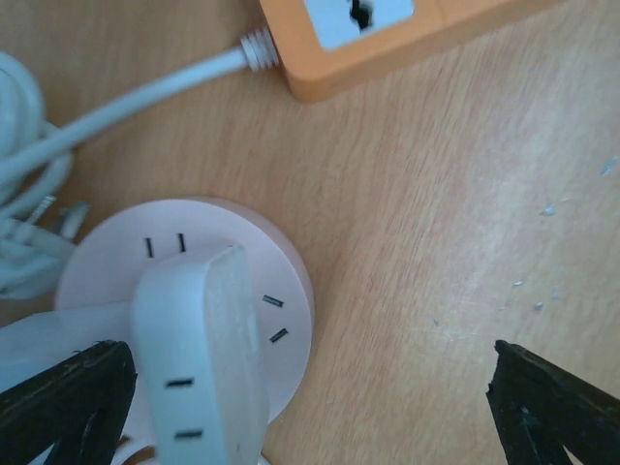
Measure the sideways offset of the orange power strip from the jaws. About 0.003 meters to the right, I think.
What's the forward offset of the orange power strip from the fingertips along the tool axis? Still 0.070 meters.
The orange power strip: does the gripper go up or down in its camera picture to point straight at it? Up, in the image.
